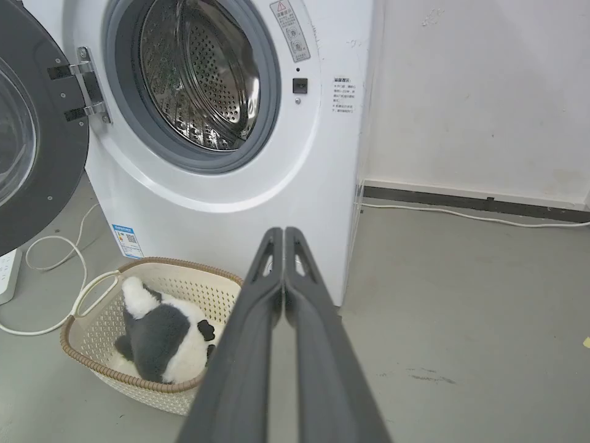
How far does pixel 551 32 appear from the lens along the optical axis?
0.72 metres

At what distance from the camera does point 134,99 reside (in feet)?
1.85

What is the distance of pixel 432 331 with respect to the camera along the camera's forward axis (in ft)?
2.15

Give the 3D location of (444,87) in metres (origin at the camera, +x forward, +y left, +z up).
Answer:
(0.844, -0.412, 0.371)

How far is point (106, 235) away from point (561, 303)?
125.5 centimetres

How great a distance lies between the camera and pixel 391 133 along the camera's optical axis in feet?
3.13

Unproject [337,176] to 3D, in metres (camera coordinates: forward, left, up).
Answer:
(0.491, -0.067, 0.074)

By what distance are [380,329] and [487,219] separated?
1.871ft

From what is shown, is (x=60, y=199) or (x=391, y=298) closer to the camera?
(x=60, y=199)

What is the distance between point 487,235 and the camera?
912 millimetres

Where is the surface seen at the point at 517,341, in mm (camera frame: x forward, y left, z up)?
(631, -455, -245)

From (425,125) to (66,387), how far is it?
42.99 inches

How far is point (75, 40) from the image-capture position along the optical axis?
50.6 cm

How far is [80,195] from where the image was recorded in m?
1.16

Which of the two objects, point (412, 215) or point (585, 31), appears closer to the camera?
point (585, 31)

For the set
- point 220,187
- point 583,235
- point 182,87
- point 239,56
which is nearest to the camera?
point 220,187

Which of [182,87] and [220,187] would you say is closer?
[220,187]

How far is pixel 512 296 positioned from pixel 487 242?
8.11 inches

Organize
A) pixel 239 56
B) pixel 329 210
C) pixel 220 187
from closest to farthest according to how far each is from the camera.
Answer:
pixel 329 210
pixel 220 187
pixel 239 56

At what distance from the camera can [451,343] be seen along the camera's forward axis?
630 mm

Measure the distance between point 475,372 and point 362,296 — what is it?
25.9 cm

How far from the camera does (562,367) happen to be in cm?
58.2

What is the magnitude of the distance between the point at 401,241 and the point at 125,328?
0.75 m
